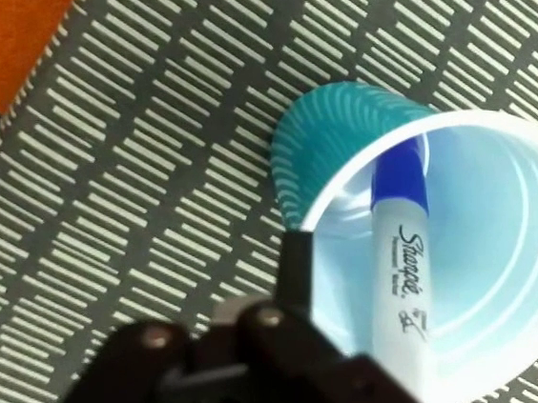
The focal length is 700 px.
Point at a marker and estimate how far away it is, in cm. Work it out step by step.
Position in the image: (403, 273)
Endpoints: (376, 271), (429, 271)
Size in the image = 429 − 376 = 53 px
Physical size ≈ 1.8 cm
Depth = focal length × physical size ÷ size in the image = 700 × 1.8 ÷ 53 = 23.8 cm
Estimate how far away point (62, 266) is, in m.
0.296
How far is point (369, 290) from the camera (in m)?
0.237
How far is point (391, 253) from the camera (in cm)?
23.3
